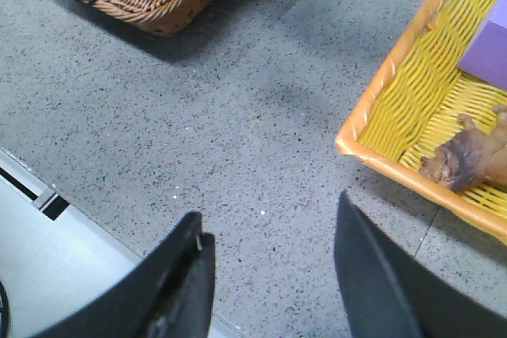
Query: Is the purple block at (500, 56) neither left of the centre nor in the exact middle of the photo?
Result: Yes.
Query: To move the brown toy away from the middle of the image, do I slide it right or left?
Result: Right.
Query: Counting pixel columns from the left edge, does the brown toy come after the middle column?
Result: Yes.
